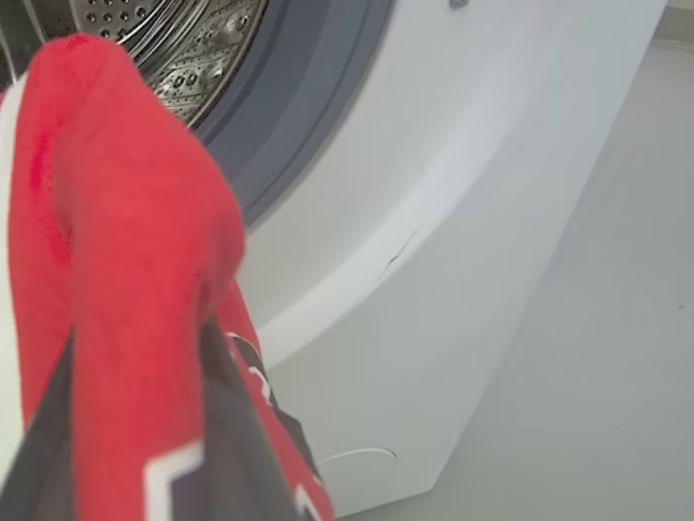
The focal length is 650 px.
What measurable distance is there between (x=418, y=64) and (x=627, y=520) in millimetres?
505

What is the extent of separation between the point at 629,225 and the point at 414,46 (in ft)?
2.56

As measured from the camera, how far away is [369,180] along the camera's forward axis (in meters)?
0.34

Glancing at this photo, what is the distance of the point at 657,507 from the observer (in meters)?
0.66

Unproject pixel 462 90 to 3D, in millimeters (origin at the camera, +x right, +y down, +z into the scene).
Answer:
(51, -79, 328)

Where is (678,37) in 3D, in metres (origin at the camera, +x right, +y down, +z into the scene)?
(0.658, -0.456, 1.524)

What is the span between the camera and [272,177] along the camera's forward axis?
0.31m

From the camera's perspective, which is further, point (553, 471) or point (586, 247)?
point (586, 247)

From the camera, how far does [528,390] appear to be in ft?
2.45

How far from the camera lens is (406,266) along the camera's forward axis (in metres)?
0.36

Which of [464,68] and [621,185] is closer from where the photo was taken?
[464,68]

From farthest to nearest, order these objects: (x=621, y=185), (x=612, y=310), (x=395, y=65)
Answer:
(x=621, y=185) > (x=612, y=310) > (x=395, y=65)

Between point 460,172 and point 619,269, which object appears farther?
point 619,269

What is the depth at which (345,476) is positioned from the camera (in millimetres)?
509

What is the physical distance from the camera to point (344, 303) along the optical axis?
0.37 metres

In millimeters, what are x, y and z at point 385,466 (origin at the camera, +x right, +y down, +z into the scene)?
(27, 158, 525)

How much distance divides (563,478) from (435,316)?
13.33 inches

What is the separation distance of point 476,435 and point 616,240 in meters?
0.41

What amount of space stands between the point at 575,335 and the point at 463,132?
53.7 centimetres

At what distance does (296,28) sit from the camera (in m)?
0.29

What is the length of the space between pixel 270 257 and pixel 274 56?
0.10 metres

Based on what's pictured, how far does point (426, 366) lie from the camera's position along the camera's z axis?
449 millimetres

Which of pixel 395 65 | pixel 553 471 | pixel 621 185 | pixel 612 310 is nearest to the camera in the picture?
pixel 395 65
